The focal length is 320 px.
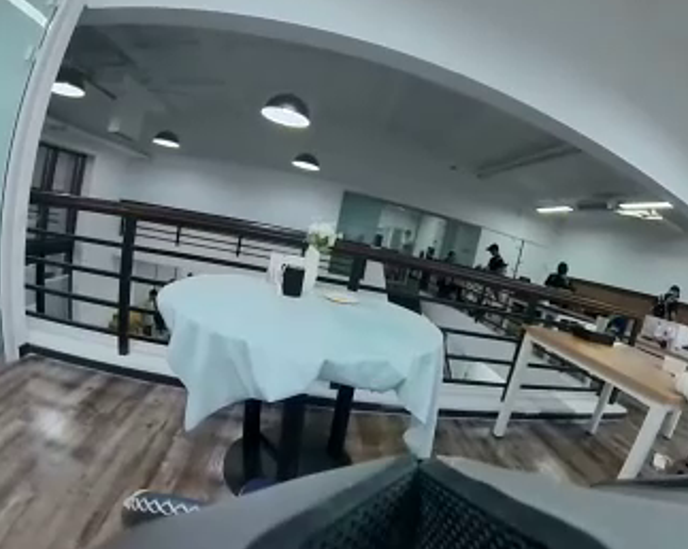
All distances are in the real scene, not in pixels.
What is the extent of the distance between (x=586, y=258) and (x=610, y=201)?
125.4cm

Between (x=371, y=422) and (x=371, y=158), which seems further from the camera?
(x=371, y=158)

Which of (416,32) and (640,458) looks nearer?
(640,458)

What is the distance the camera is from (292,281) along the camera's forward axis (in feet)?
4.12

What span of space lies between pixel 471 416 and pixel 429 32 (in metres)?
2.50

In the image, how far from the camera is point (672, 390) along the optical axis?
80.0cm

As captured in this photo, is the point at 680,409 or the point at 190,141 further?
the point at 190,141

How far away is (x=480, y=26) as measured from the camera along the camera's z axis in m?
1.69

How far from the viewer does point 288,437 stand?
1027 mm

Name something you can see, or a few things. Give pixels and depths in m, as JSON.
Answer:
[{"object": "backrest", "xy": [160, 505], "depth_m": 0.194}, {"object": "table", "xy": [297, 343], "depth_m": 0.757}]

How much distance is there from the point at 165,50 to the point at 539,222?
697.9 cm

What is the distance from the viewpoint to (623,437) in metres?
1.74

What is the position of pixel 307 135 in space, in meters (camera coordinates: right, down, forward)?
(-0.687, -2.456, 5.602)

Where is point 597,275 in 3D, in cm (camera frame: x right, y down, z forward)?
(482.2, -7.8, 497.9)

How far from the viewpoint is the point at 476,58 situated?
170.6 centimetres

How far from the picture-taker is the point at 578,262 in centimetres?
530.7

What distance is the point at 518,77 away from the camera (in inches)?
68.57

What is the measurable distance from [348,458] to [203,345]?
0.99 m
